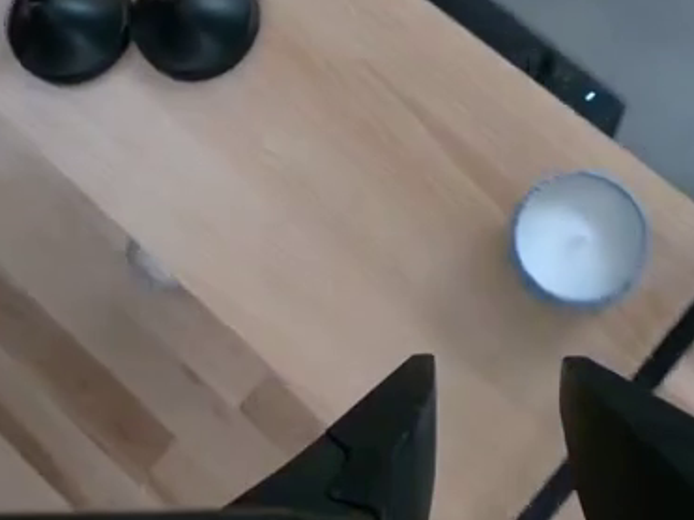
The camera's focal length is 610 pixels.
From the viewpoint of this photo, the small white candle at pixel (578, 234) is 10.1 inches away.
From the viewpoint of this photo, the surface at (206, 376) is 18.6 inches away.
From the viewpoint of this photo, the surface at (51, 451) is 19.2 inches away.
From the viewpoint of this photo, the surface at (403, 103) is 12.5 inches away.
From the viewpoint of this photo, the surface at (189, 416) is 18.5 inches away.
From the viewpoint of this photo, the surface at (43, 369) is 19.7 inches away.
From the lens, the surface at (513, 128) is about 11.9 inches away.
